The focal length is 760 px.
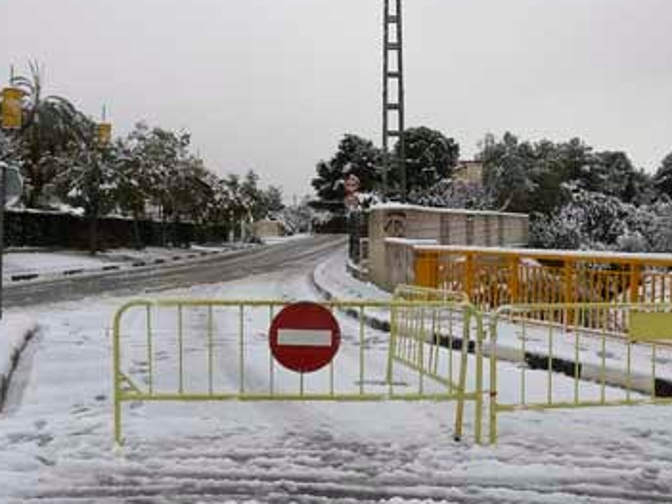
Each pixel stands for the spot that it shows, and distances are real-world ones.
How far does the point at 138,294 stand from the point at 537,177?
50380 millimetres

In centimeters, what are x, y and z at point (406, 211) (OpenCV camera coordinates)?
(169, -99, 1891)

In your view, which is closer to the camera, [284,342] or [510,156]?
[284,342]

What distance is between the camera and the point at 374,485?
4.44 meters

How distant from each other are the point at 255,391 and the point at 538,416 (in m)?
2.38

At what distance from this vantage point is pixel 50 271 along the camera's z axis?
25.7 meters

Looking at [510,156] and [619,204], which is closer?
[619,204]

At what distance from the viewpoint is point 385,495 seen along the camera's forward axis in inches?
169

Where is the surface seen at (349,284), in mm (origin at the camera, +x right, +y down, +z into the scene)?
(319, 867, 20441)

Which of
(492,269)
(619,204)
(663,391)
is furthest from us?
(619,204)

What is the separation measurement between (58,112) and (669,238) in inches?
1281

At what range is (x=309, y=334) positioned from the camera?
5.60 meters

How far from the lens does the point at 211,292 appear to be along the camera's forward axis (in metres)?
18.6

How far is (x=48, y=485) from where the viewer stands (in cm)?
415

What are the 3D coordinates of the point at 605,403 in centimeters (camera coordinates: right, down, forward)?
(203, 115, 609)

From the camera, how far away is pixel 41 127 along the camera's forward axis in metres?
40.1

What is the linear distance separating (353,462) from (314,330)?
1077mm

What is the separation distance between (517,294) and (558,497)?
8.25 meters

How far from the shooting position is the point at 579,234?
129 feet

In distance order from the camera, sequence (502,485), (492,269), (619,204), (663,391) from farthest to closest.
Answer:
(619,204), (492,269), (663,391), (502,485)

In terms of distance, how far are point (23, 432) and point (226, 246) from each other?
6077cm

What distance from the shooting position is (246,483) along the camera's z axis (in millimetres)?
4368
